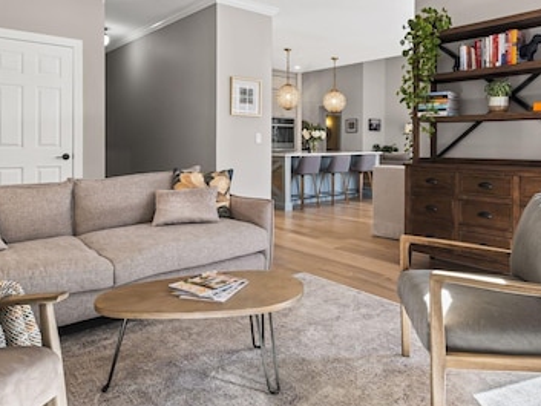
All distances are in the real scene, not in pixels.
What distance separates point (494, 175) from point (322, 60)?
6267mm

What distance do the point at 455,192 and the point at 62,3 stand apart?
4.14 metres

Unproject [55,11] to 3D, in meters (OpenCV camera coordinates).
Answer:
(-2.10, -1.90, 4.64)

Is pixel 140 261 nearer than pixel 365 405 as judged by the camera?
No

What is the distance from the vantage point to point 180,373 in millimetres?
2194

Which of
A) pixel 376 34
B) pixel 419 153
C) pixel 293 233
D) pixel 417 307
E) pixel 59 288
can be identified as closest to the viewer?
pixel 417 307

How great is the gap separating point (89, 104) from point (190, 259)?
9.13ft

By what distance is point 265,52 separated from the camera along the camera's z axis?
18.3 ft

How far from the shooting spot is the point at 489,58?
11.2 ft

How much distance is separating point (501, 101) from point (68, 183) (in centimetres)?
316

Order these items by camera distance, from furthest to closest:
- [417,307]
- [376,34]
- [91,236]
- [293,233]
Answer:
1. [376,34]
2. [293,233]
3. [91,236]
4. [417,307]

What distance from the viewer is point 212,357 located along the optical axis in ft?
7.63

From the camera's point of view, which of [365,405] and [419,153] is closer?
[365,405]

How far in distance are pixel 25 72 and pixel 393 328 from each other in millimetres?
4032

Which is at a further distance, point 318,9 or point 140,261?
point 318,9

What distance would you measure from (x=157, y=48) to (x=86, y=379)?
5.09m

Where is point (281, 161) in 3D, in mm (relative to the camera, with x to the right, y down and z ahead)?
(179, -643, 7102)

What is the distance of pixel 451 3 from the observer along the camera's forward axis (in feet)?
12.7

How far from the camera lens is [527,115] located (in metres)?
3.17

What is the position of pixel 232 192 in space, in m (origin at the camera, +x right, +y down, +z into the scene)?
(-0.42, -0.14, 5.39)

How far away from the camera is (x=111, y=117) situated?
25.0ft

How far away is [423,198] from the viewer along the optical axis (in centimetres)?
373

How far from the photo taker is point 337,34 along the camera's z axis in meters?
6.81
